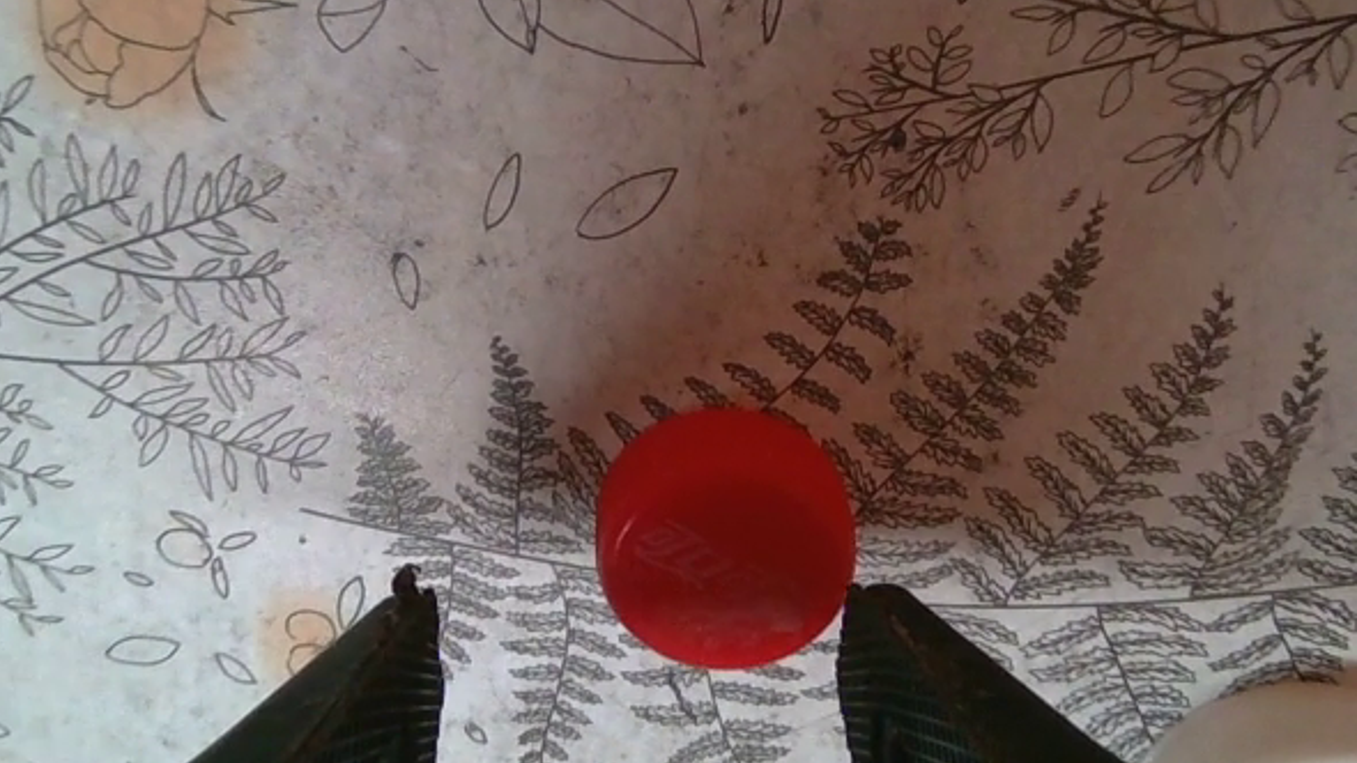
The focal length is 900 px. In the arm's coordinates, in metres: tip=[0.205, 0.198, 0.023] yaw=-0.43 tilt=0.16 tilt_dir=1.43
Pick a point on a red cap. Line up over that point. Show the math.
Red cap: pixel (725, 541)
Where the gripper would land: (644, 609)
Gap right in the image ≈ 0.009 m
Gap up in the image ≈ 0.010 m
Image right, in the arm's axes = (cos(yaw), sin(yaw)) = (cos(-0.43), sin(-0.43)) = (0.909, -0.417)
Image up, in the arm's axes = (-sin(yaw), cos(yaw)) = (0.417, 0.909)
Move = gap right * image right + gap up * image up = 0.009 * (0.909, -0.417) + 0.010 * (0.417, 0.909) = (0.012, 0.005) m
Target = tip + move = (0.205, 0.198) + (0.012, 0.005) = (0.217, 0.203) m
Distance to move = sqrt(0.012^2 + 0.005^2) = 0.013 m
Lined up before moving (within 0.02 m)? 0.013 < 0.02, so yes
